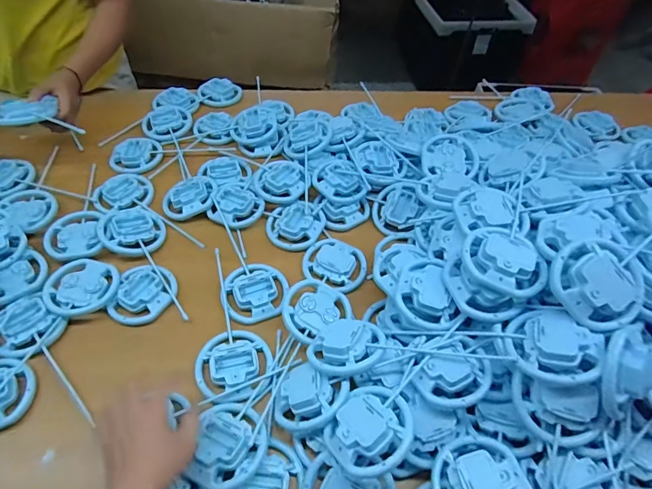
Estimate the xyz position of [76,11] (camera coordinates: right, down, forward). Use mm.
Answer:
(-554, -516, 898)

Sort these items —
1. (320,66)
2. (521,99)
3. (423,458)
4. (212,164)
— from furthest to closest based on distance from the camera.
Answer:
(320,66) > (521,99) > (212,164) > (423,458)

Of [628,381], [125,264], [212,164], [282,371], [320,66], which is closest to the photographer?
[628,381]

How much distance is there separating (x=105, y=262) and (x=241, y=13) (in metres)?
0.845

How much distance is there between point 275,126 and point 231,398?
1.869 ft

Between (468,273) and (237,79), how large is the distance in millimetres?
1024

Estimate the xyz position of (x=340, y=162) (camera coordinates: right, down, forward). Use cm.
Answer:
(2.6, -15.6, 78.8)

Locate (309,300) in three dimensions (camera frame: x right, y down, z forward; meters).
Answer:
(-0.026, 0.084, 0.618)

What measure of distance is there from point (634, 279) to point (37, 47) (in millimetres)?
1169

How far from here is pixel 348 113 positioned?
3.236ft

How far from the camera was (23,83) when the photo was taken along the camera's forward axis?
90.4 cm

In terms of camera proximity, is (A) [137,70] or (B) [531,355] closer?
(B) [531,355]

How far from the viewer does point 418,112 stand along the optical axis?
983mm

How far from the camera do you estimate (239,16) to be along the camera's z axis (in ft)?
3.788

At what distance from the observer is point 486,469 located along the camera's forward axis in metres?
0.457

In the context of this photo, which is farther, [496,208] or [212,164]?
[212,164]

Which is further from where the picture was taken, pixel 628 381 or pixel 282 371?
pixel 282 371

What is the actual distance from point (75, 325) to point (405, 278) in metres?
0.494

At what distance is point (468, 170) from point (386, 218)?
0.181 m

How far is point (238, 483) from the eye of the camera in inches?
18.27

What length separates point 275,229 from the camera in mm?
728

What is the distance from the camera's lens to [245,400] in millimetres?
537

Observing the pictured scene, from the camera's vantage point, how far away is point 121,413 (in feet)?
1.449
